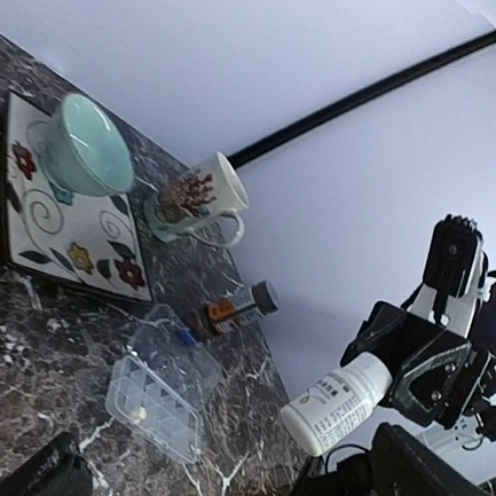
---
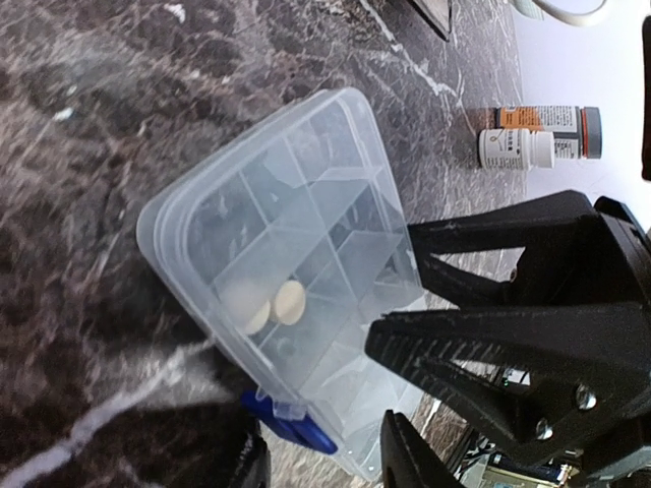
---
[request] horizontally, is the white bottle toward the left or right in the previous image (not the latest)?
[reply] Right.
